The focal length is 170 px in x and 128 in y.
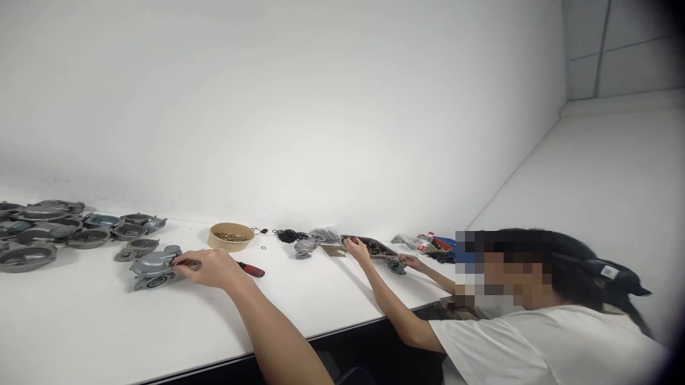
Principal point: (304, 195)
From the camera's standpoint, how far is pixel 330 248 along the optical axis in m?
0.80

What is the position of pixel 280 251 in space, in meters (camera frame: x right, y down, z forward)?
(-0.093, 0.284, 0.634)

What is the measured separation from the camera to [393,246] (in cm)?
105.4

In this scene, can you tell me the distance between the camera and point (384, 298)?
0.50 metres

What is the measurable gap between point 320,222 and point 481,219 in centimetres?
189.2

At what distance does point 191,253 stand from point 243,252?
0.847 feet

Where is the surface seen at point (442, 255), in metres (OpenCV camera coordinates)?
(1.096, 0.637, 1.331)

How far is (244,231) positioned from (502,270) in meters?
0.89

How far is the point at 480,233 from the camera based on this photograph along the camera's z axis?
0.58m

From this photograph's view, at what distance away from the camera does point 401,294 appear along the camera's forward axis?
669 mm

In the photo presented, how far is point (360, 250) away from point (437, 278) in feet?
1.54

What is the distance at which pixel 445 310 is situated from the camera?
1097mm

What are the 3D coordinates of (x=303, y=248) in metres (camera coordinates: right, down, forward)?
(-0.007, 0.251, 0.599)

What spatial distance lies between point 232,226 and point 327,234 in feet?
1.51

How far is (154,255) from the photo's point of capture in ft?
1.05

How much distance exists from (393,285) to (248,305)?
0.68 metres

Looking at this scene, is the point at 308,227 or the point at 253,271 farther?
the point at 308,227

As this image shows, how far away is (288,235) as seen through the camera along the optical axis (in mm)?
719

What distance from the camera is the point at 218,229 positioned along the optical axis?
2.023ft
